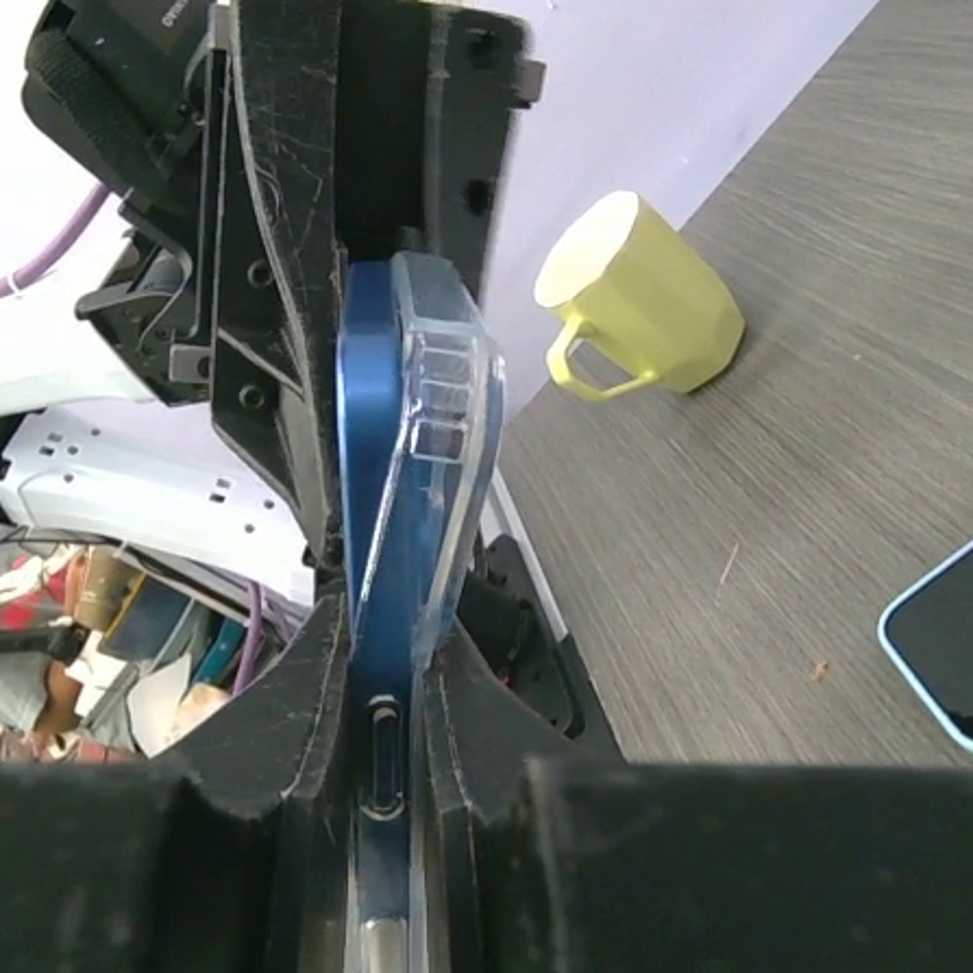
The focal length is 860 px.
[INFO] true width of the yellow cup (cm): 12
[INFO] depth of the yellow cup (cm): 47
